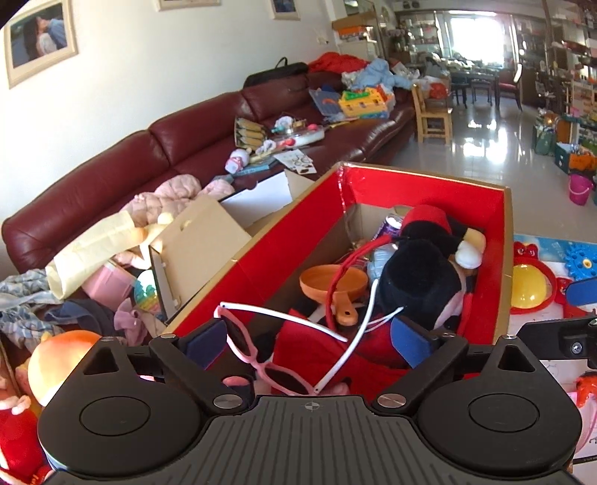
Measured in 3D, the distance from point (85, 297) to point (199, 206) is 44.6 cm.
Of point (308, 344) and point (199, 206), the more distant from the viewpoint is point (199, 206).
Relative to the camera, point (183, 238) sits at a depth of 68.9 cm.
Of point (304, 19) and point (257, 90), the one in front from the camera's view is point (257, 90).
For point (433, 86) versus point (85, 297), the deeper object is point (433, 86).
